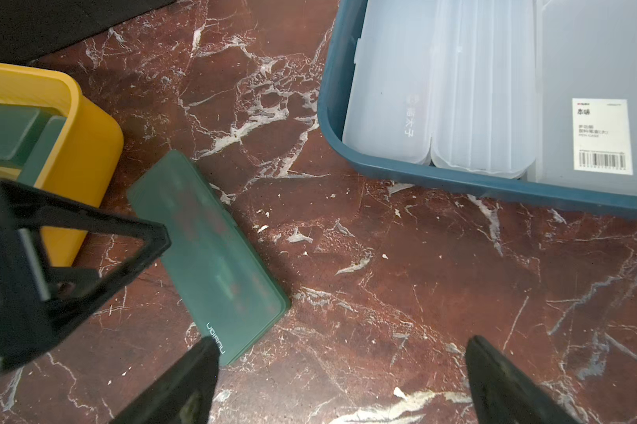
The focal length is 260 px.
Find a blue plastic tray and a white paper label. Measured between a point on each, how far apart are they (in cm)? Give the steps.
Blue plastic tray: pixel (447, 180), depth ≈ 18.4 cm
White paper label: pixel (599, 115), depth ≈ 19.2 cm
Offset across the image ≈ 12.2 cm
Depth offset = 19.2 - 18.4 = 0.8 cm
Distance = √(offset across the image² + depth offset²) = √(12.2² + 0.8²) = 12.2 cm
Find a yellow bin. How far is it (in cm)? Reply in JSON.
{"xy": [83, 158], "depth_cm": 26.8}
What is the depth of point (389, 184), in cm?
26.3
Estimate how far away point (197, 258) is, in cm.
24.7
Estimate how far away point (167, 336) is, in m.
0.253
